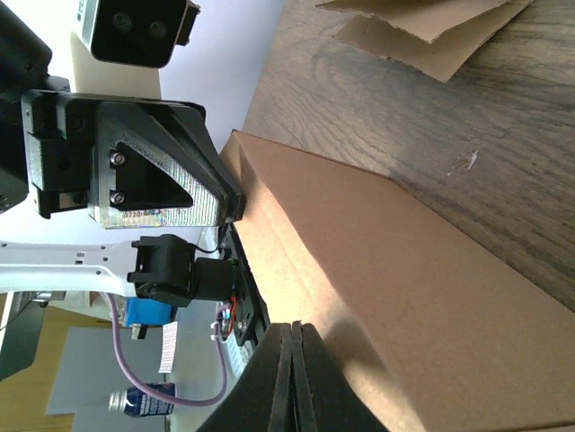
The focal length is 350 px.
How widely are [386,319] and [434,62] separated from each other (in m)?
0.192

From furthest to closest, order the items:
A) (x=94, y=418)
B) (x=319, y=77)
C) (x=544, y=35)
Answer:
1. (x=94, y=418)
2. (x=319, y=77)
3. (x=544, y=35)

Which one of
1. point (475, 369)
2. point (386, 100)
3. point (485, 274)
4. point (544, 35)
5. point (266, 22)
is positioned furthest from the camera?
point (266, 22)

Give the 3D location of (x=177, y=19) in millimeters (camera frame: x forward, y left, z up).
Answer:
(175, 55, 99)

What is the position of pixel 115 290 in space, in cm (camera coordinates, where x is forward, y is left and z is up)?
(44.9, 22.0, -9.6)

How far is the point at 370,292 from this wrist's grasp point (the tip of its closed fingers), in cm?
2.6

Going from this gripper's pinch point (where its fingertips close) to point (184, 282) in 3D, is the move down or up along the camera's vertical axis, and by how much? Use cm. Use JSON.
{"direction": "down", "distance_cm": 5.4}

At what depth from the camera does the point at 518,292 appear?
0.489 ft

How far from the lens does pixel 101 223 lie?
0.620 ft

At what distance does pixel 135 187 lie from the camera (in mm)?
187

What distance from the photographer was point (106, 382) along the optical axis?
10.212 ft

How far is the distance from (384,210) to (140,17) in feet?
0.496

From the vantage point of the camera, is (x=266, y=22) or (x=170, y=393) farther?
(x=170, y=393)

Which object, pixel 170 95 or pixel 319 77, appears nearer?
pixel 319 77

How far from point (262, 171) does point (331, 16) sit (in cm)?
34.1

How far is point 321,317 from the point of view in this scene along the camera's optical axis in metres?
0.095

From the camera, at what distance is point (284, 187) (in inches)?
6.08

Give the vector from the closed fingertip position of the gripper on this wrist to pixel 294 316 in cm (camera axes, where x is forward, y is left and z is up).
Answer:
(1.2, -0.1, 0.4)

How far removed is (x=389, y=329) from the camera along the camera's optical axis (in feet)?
0.279

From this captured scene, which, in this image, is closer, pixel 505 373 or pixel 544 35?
pixel 505 373

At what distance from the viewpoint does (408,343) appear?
8.3cm

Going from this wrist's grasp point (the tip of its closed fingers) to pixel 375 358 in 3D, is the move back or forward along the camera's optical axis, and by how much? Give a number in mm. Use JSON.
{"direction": "back", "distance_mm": 20}

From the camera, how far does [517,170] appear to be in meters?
0.188

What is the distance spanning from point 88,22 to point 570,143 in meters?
0.232

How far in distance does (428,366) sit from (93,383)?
12.337 ft

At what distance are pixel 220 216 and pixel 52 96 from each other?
0.101 m

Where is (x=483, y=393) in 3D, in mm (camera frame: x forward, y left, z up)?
(78, -45, -40)
